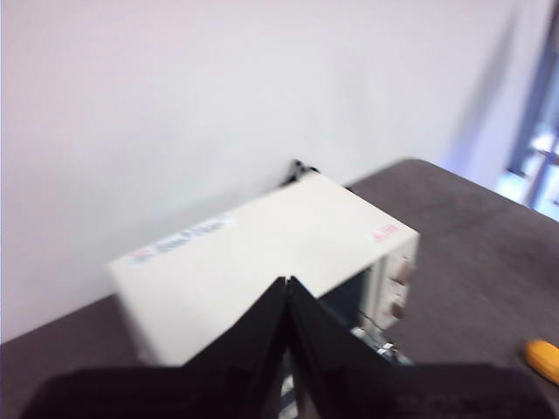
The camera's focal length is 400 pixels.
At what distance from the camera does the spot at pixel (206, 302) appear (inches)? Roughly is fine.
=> About 18 in
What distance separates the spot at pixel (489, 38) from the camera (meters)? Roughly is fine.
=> About 1.14 m
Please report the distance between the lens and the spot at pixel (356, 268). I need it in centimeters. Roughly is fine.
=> About 49 cm
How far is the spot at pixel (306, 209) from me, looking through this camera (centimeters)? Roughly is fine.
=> About 60 cm
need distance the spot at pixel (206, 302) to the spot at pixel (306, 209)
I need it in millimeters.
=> About 215 mm
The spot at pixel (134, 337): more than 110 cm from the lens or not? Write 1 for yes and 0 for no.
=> 0
